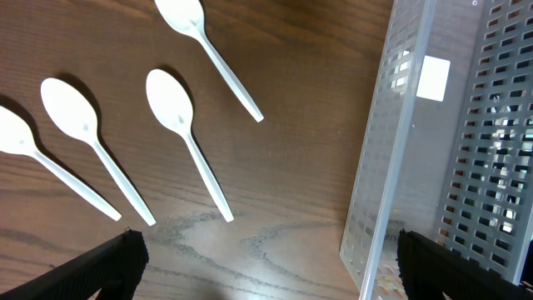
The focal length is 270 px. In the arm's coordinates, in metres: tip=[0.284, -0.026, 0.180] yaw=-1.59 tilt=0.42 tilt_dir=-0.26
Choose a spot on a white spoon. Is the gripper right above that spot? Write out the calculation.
White spoon: pixel (17, 142)
Spot straight below the gripper: (248, 174)
Error right in the picture ≈ -0.220 m
Error up in the picture ≈ 0.032 m
Picture right, in the arm's axes = (cos(yaw), sin(yaw)) = (cos(-1.59), sin(-1.59)) = (-0.019, -1.000)
Picture up, in the arm's axes = (-sin(yaw), cos(yaw)) = (1.000, -0.019)
Move = error right · picture right + error up · picture up = -0.220 · (-0.019, -1.000) + 0.032 · (1.000, -0.019) = (0.036, 0.219) m
Target = tip + move = (0.284, -0.026) + (0.036, 0.219) = (0.320, 0.193) m
Distance to move = √(0.036² + 0.219²) = 0.222 m
Lined up (within 0.02 m)? 0.222 ≥ 0.02, so no
